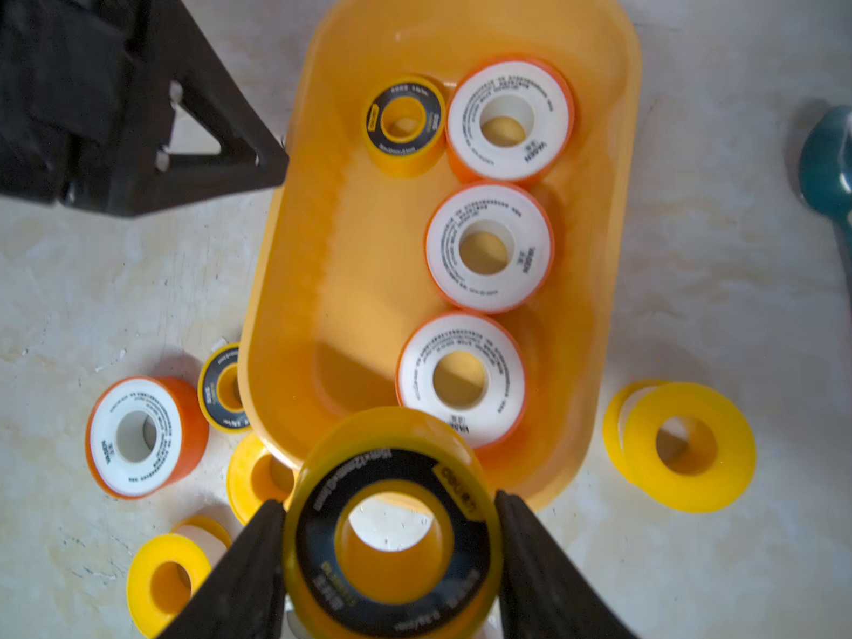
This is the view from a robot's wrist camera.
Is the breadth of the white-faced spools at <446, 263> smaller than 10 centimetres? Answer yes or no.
yes

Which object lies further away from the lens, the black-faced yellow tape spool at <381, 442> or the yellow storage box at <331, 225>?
the yellow storage box

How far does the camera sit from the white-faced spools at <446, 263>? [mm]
~215 millimetres

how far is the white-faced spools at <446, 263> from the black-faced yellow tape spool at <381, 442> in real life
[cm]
~15.2 centimetres

